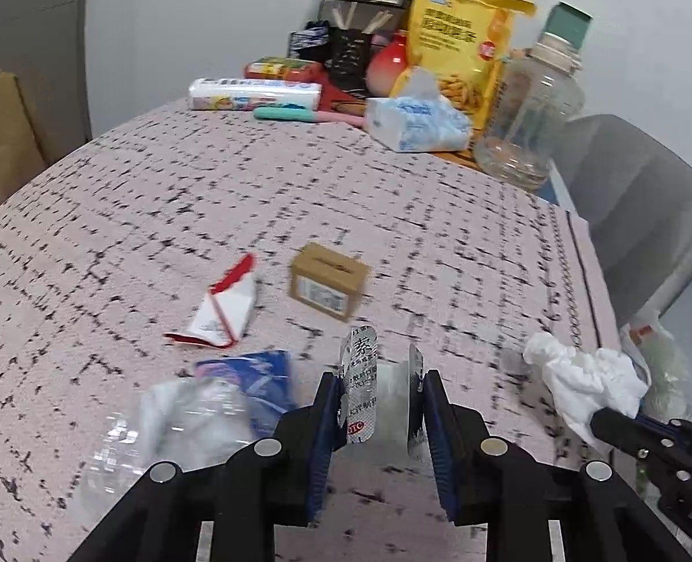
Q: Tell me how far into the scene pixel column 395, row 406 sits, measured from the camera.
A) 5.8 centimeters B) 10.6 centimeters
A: B) 10.6 centimeters
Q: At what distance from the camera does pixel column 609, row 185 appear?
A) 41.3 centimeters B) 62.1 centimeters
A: B) 62.1 centimeters
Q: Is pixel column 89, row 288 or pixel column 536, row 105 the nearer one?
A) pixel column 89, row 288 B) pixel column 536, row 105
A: A) pixel column 89, row 288
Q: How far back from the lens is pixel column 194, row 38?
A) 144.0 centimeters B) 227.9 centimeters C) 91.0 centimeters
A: C) 91.0 centimeters
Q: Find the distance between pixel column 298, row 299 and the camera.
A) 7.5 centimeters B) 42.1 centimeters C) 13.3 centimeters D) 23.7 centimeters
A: D) 23.7 centimeters
